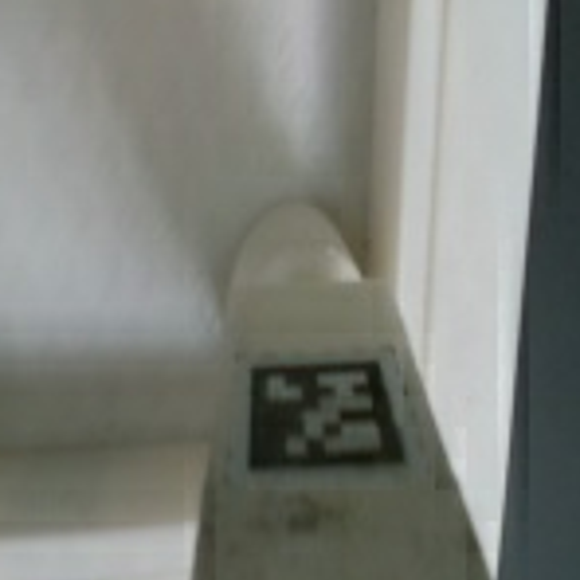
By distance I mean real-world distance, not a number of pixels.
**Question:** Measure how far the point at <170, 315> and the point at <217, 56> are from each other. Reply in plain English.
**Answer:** It's about 3.7 centimeters.

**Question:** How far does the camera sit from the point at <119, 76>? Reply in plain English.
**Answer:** About 14.3 centimeters.

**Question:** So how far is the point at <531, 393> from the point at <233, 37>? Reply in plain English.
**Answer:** About 9.9 centimeters apart.

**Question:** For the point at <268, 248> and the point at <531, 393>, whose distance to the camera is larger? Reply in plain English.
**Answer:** The point at <531, 393> is further away.

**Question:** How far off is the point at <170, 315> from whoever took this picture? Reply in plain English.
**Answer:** Depth: 15.3 centimeters.

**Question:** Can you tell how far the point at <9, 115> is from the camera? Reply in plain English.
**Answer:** That's 14.0 centimeters.

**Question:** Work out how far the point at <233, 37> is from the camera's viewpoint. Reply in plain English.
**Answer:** Estimated at 14.5 centimeters.

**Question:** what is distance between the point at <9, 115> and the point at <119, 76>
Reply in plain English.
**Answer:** They're about 2.5 centimeters apart.

